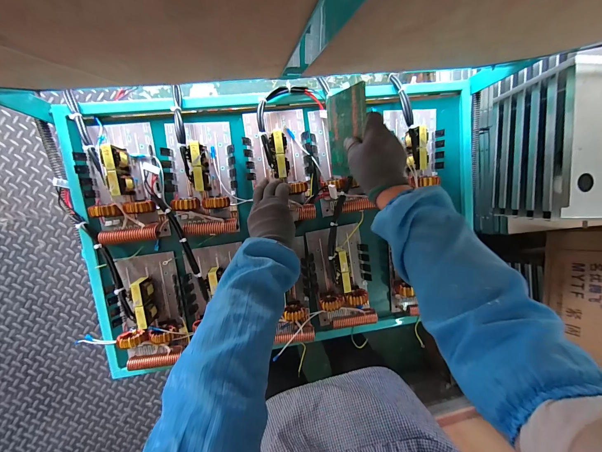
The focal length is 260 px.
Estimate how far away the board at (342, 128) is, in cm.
47.3
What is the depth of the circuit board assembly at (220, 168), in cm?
52.3
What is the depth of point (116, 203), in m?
0.47
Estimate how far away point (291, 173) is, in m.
0.51
